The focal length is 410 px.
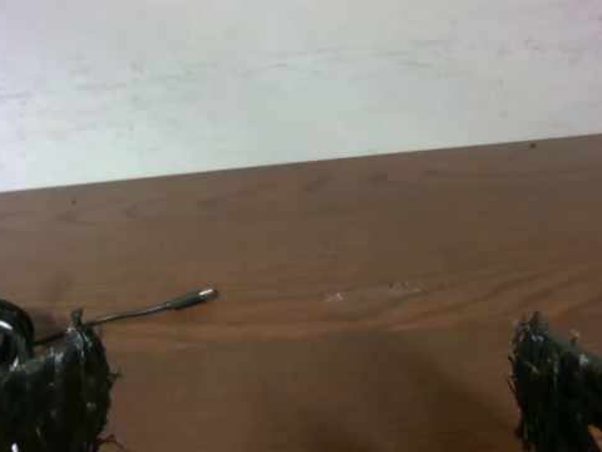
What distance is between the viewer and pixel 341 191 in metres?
0.518

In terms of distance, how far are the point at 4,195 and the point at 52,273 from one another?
0.299 m

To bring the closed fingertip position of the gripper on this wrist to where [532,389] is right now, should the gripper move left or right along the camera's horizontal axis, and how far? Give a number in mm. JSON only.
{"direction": "right", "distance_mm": 47}

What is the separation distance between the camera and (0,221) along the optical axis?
1.867 feet

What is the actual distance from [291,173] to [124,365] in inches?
13.58

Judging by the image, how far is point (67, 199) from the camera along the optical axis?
0.607 metres

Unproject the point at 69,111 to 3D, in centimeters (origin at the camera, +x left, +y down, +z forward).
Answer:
(32.3, -16.1, 56.6)

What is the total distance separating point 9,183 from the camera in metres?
0.624

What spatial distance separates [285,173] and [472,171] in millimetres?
251

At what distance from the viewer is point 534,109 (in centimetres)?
57.5

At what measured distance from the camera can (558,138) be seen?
576 millimetres

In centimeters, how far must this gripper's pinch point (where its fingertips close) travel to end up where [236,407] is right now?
20.5

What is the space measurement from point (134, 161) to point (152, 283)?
0.273 m

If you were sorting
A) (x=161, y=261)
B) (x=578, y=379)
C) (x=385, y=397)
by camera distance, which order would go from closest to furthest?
(x=578, y=379), (x=385, y=397), (x=161, y=261)

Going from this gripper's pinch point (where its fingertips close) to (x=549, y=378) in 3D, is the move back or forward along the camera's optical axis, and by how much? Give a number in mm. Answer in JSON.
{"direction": "back", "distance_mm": 17}

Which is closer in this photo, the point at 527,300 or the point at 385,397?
the point at 385,397

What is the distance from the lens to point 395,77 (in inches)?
21.60

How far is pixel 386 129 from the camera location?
58.8 cm

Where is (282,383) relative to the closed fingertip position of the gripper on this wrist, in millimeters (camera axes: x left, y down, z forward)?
(13, 76, 191)

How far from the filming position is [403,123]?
0.582m

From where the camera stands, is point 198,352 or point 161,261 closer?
point 198,352

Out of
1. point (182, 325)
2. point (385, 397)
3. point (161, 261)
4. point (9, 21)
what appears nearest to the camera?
point (385, 397)

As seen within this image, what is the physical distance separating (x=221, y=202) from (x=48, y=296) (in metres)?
0.220

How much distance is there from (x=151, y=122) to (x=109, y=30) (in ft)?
0.403

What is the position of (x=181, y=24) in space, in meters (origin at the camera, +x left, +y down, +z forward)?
(0.152, -0.255, 0.513)

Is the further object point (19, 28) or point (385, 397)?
point (19, 28)

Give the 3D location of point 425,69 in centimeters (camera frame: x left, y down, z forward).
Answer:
(-16.8, -21.1, 54.4)
